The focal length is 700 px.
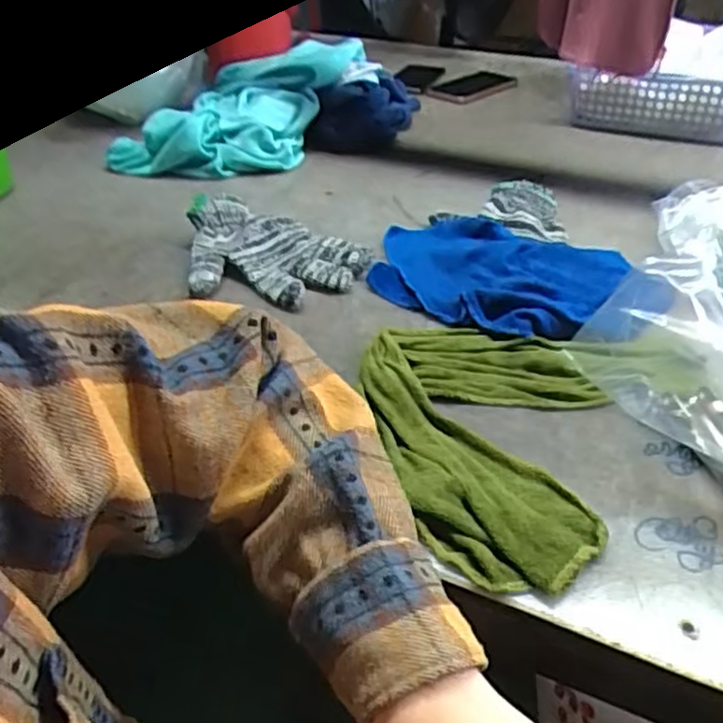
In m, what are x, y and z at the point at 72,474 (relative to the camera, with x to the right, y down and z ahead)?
(-0.127, 0.049, 0.307)

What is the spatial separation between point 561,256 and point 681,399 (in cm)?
20.6

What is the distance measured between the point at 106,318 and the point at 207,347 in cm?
6.8

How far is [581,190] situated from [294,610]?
67.9 centimetres

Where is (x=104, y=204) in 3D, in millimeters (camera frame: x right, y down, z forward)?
(-305, -186, 827)

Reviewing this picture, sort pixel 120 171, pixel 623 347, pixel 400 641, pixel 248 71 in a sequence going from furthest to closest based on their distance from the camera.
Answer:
pixel 248 71
pixel 120 171
pixel 623 347
pixel 400 641

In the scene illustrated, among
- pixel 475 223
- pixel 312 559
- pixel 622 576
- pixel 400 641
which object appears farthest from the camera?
pixel 475 223

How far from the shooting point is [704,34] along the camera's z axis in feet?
3.824

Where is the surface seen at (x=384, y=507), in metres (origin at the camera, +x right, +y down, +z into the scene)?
(0.012, 0.080, 0.380)

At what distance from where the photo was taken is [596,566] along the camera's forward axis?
40.3 centimetres

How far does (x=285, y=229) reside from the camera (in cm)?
71.9

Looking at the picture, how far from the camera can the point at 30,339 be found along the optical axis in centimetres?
30.9

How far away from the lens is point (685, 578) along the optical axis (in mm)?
398

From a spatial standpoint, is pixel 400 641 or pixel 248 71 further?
pixel 248 71

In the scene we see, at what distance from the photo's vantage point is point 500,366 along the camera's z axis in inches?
21.61

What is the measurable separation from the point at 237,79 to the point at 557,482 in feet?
2.742

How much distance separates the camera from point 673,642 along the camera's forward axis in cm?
36.6

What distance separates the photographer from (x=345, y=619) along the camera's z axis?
33.2 cm

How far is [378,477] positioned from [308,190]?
0.580 metres

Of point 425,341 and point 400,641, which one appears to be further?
point 425,341

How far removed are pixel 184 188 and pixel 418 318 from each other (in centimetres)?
39.8

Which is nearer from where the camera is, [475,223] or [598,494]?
[598,494]

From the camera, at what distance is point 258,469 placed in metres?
0.395
